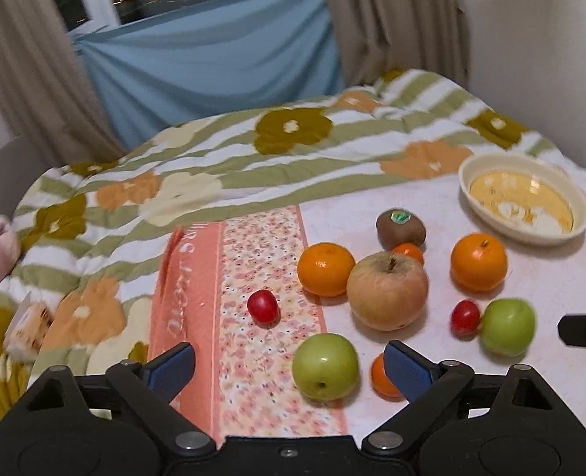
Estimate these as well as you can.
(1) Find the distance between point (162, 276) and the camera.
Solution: The depth is 354 mm.
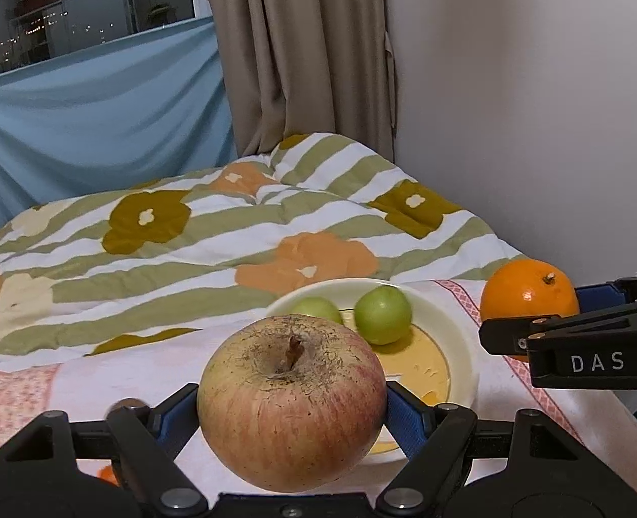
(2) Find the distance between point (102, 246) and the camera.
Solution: The depth is 862 mm.
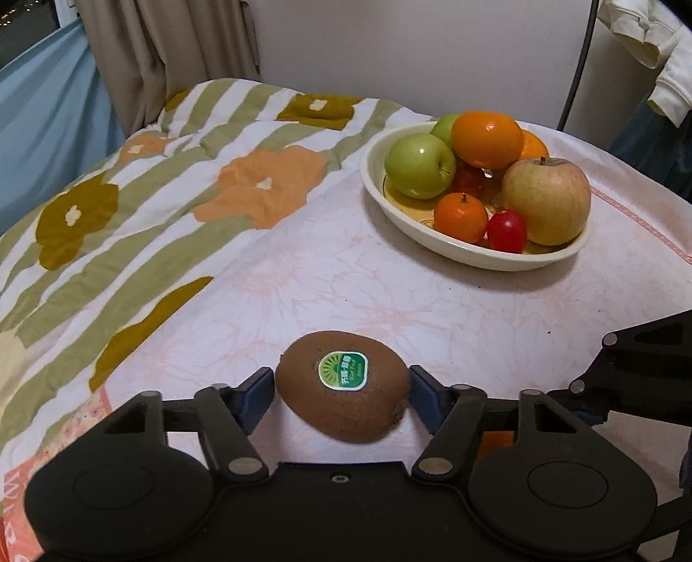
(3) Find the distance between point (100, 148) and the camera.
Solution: The depth is 905 mm.
